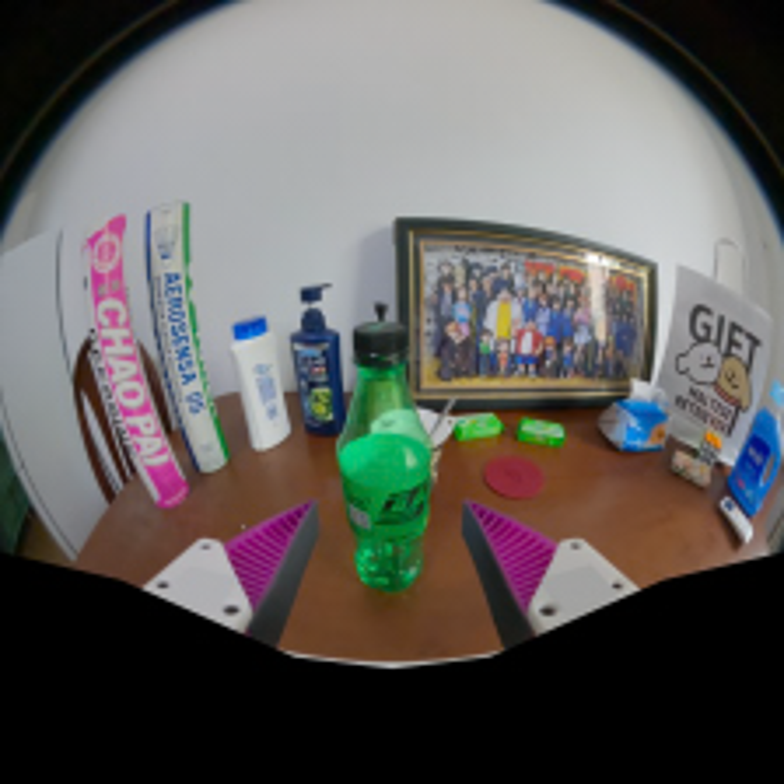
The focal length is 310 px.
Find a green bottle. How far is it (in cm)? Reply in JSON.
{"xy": [386, 446], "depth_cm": 18.0}
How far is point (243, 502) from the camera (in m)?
0.359
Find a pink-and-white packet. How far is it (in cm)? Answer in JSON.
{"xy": [134, 435], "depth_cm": 26.9}
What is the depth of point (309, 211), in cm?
50.4
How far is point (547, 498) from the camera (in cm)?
35.7
